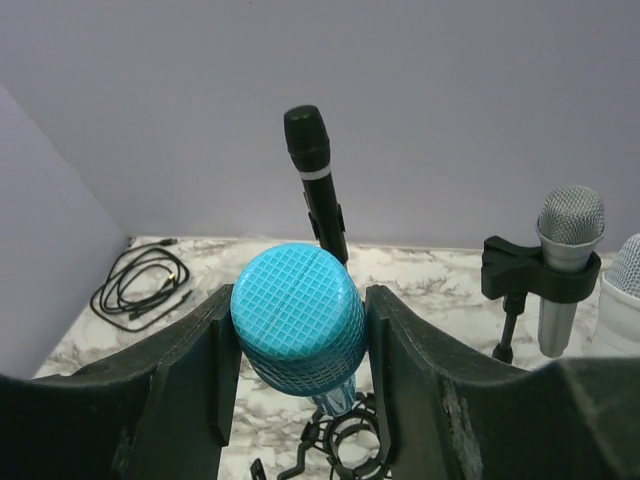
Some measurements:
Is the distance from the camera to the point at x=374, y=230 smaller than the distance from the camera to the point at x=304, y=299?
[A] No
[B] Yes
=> A
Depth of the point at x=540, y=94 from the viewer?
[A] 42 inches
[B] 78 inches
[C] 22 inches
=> C
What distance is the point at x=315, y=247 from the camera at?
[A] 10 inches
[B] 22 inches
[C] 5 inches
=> C
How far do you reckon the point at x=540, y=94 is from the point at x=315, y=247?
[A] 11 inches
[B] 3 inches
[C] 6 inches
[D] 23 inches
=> D
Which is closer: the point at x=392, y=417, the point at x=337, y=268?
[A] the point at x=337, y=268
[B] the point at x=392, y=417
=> B
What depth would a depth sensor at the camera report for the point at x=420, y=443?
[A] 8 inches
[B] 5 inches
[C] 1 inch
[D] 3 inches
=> D
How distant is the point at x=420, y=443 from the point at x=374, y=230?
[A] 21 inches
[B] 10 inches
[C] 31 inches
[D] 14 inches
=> C
